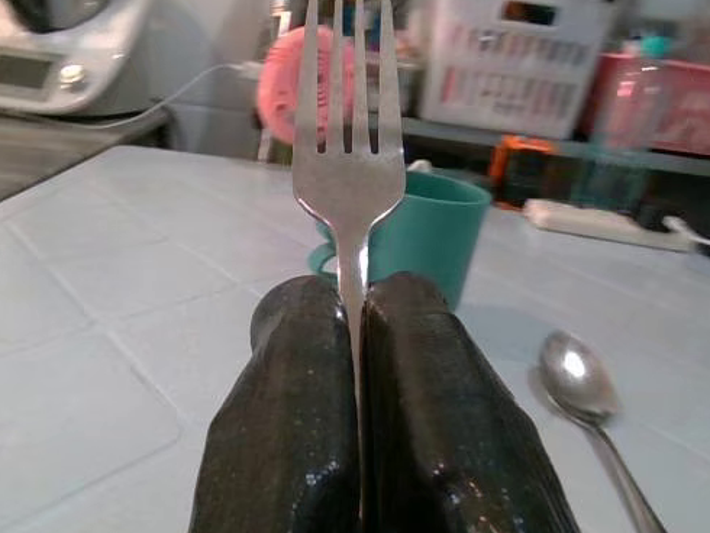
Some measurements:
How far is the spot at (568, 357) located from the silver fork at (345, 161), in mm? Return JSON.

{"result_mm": 249}

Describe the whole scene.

Two dark, shiny gripper fingers hold a metal fork upright over a white tiled surface. A green mug stands behind the fork, and a metal spoon lies to the right. The background is blurry, with a white plastic basket, a pink object and a clear bottle with a green top among other items.

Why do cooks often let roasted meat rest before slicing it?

Resting helps the meat keep more of its juices when it is cut.

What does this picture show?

It shows a gripper holding a fork above a white tiled surface, with a green mug and a spoon nearby.

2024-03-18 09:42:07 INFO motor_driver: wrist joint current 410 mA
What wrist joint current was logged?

410 mA

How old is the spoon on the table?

The photo can't show how old the spoon is.

